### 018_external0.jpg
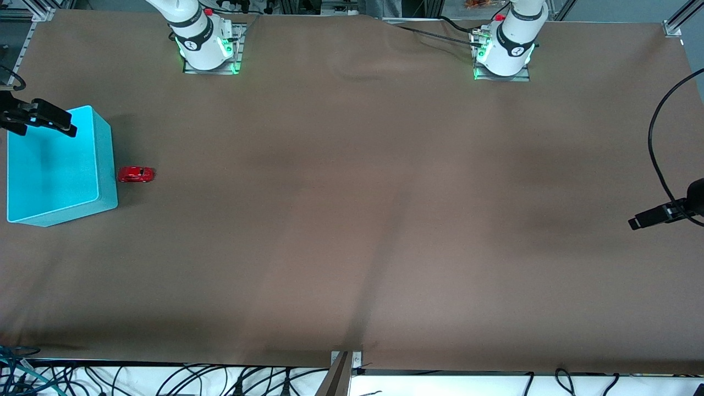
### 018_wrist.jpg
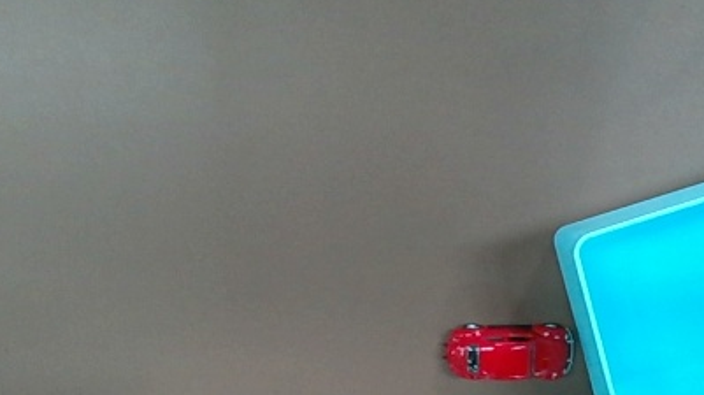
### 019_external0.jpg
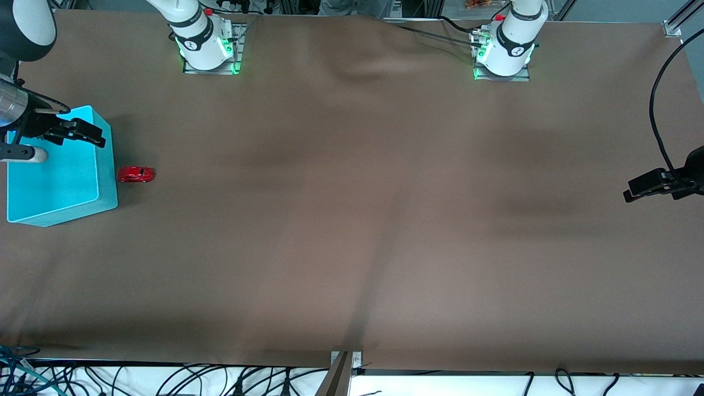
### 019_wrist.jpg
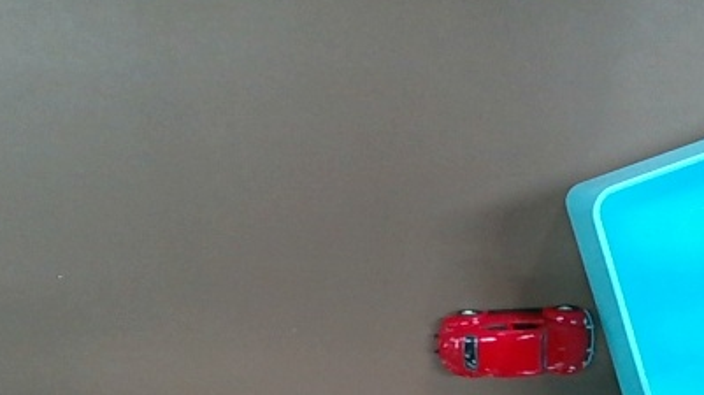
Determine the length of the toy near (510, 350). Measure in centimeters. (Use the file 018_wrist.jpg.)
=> 11.1 centimetres
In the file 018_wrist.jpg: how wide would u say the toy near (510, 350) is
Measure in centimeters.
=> 4.6 centimetres
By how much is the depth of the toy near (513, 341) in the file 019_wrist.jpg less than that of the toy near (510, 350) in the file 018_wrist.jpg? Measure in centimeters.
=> 11.0 centimetres
